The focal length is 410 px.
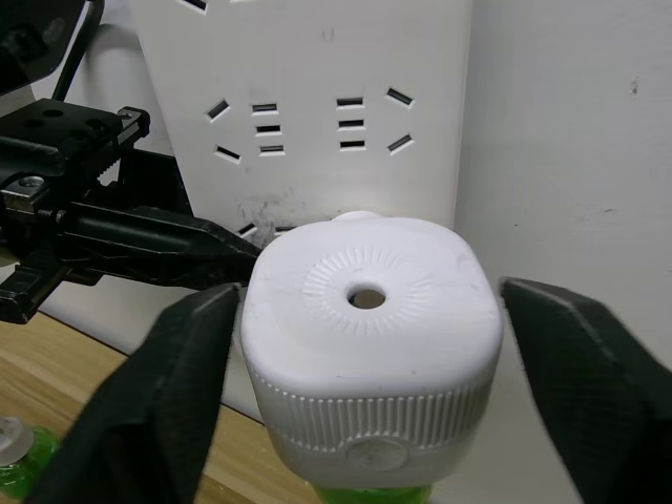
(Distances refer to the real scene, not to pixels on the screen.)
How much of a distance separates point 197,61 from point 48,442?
33.8cm

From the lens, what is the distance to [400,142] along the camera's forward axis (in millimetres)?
118

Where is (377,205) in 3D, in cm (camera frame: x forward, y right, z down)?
(13.0, 1.3, -1.5)

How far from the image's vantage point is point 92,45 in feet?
0.718

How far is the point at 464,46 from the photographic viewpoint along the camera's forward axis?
101mm

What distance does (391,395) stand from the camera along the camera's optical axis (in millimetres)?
76

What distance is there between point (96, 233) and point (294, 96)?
74 mm

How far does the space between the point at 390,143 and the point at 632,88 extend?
3.63 inches

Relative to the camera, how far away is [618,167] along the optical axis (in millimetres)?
154

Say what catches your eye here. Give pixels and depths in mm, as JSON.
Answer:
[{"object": "mosquito repellent heater", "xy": [368, 337], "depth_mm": 83}]

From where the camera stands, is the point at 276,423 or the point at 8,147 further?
the point at 8,147

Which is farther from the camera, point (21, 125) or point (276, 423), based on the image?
point (21, 125)

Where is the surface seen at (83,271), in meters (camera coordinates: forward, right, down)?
(0.135, -0.085, 0.006)

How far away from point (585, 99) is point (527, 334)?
10.4cm

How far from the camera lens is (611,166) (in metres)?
0.154

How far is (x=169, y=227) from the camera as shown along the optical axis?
127mm

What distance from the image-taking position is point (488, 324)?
0.084 metres

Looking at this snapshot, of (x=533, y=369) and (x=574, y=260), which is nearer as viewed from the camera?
(x=533, y=369)
